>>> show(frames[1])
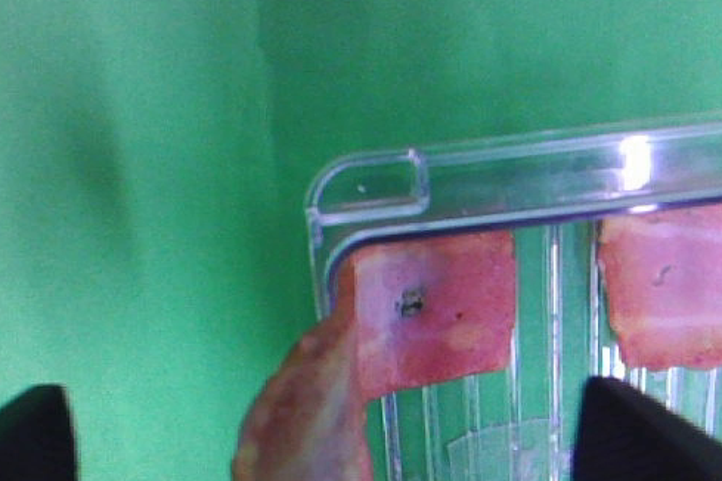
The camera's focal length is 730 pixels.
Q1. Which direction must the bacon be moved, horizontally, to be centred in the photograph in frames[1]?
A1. left

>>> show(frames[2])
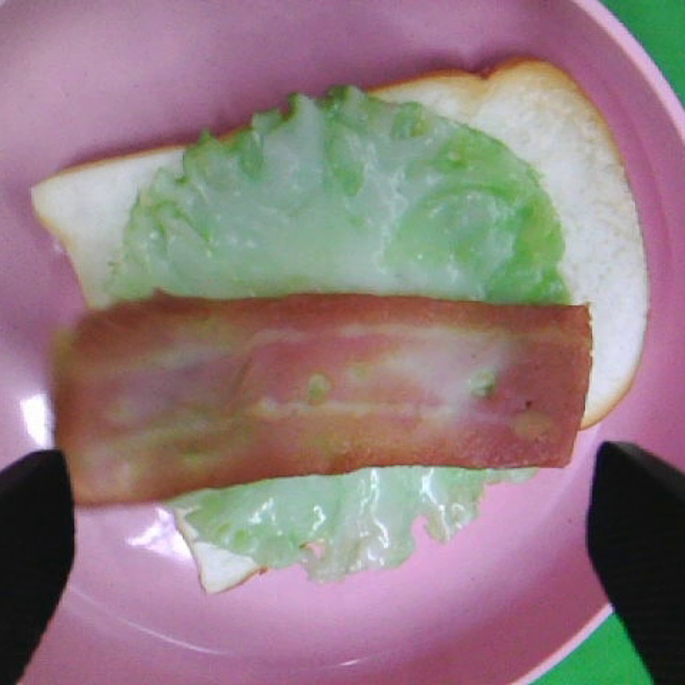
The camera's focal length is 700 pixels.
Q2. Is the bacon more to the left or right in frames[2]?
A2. left

